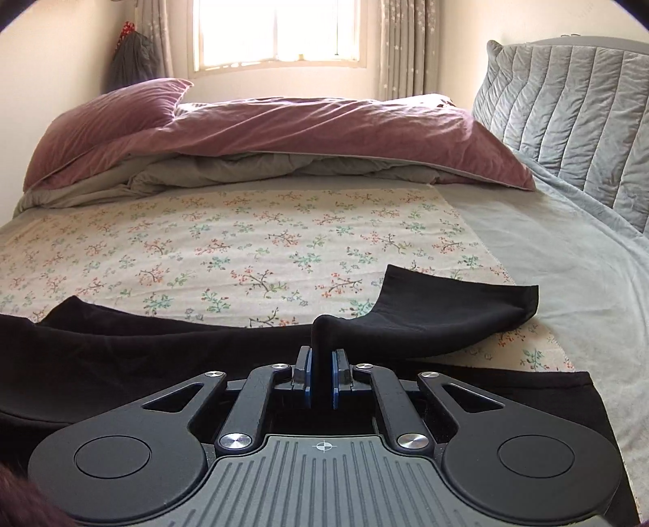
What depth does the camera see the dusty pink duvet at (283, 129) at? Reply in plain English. Maybe 673 mm.
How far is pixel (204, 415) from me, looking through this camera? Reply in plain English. Around 67 mm.
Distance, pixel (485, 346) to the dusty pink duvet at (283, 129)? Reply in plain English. About 647 mm, straight-line.
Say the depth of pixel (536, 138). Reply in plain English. The depth is 879 mm.
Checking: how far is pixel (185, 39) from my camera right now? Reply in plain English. 1735 mm.
